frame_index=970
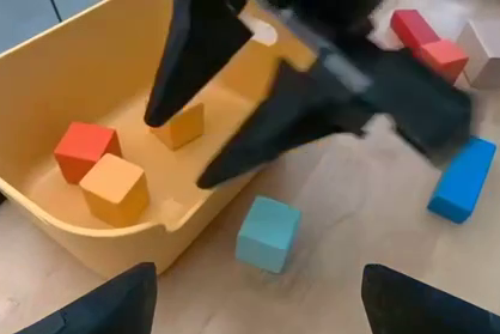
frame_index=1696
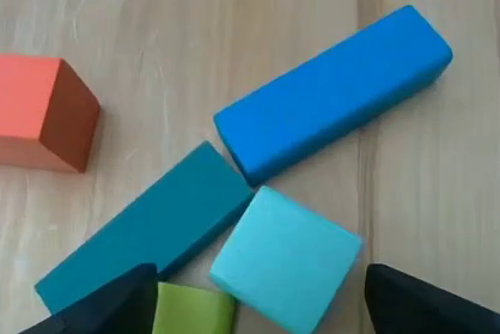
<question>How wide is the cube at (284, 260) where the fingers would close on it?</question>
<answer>3 cm</answer>
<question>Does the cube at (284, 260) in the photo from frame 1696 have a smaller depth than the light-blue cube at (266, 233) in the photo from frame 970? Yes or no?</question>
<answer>yes</answer>
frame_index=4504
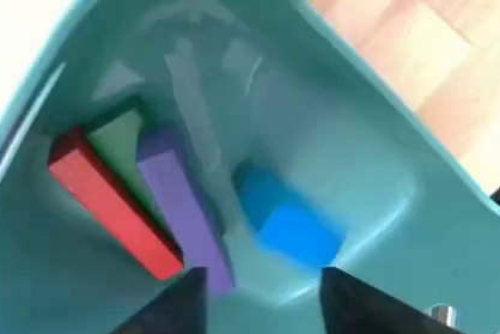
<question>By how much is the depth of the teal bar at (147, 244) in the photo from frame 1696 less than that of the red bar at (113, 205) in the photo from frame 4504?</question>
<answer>4 cm</answer>
